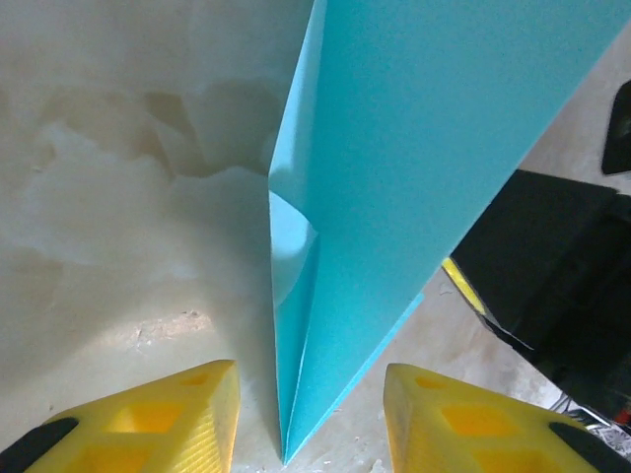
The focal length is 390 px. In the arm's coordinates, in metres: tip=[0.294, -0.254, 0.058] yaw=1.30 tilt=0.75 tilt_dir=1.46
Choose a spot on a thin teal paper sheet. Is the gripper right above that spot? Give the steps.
Thin teal paper sheet: pixel (378, 132)
Going straight down, the gripper lands at: (220, 313)
Offset right in the picture ≈ 0.040 m
Offset up in the picture ≈ 0.056 m
Picture right, in the arm's axes = (cos(yaw), sin(yaw)) = (cos(1.30), sin(1.30)) = (0.267, 0.964)
Picture up, in the arm's axes = (-sin(yaw), cos(yaw)) = (-0.964, 0.267)
Move = offset right * picture right + offset up * picture up = 0.040 * (0.267, 0.964) + 0.056 * (-0.964, 0.267) = (-0.043, 0.054) m
Goal = tip + move = (0.294, -0.254) + (-0.043, 0.054) = (0.251, -0.200) m
Length of the move = sqrt((-0.043)^2 + 0.054^2) = 0.069 m
Lined up (within 0.02 m)? 0.069 >= 0.02, so no
